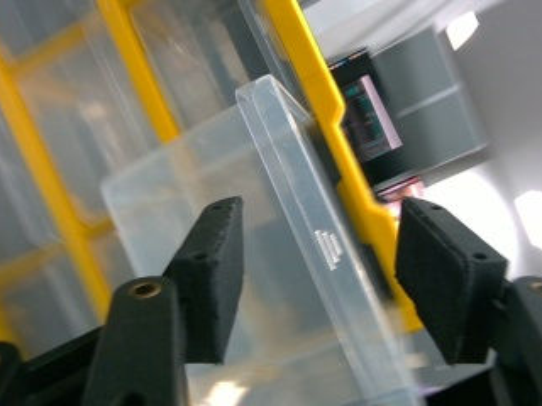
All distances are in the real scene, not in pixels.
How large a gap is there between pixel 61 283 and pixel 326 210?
217mm

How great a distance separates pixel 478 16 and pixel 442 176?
2.963 ft

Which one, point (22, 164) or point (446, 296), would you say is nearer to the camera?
point (446, 296)

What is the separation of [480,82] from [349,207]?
2.232 meters

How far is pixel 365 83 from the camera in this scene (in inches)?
72.14

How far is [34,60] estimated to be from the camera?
0.254 m

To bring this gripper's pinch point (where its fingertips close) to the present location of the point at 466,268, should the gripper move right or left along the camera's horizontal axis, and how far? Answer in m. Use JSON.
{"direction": "right", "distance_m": 0.024}

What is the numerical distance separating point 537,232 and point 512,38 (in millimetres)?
1131

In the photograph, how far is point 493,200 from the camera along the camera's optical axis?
7.139 ft

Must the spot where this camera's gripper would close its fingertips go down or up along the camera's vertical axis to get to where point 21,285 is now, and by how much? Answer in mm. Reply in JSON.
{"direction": "down", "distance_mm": 51}

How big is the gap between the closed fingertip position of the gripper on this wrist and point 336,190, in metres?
0.108

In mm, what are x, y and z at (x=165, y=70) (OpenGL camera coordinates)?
(-67, 85, -237)

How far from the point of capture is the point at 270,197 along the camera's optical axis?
124 millimetres

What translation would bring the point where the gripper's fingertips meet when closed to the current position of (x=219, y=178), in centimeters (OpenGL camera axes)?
(-3.2, 1.7, -2.0)

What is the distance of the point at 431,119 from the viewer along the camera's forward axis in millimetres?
1974

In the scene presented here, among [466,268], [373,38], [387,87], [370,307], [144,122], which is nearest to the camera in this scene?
[466,268]

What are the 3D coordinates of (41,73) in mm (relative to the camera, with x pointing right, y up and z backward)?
(-155, 88, -254)

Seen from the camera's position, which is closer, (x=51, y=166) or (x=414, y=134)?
(x=51, y=166)

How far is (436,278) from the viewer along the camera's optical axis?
0.264 feet

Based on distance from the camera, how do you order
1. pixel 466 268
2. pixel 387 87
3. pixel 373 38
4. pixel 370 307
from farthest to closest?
pixel 387 87, pixel 373 38, pixel 370 307, pixel 466 268

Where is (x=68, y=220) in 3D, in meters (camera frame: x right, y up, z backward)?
(-0.136, -0.012, -0.253)

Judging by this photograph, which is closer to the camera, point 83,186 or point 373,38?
point 83,186

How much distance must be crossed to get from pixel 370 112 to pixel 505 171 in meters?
0.962

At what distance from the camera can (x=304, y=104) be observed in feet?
0.688

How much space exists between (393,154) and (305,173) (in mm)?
2006

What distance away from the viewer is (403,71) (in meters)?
1.961

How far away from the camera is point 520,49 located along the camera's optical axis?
6.176 ft
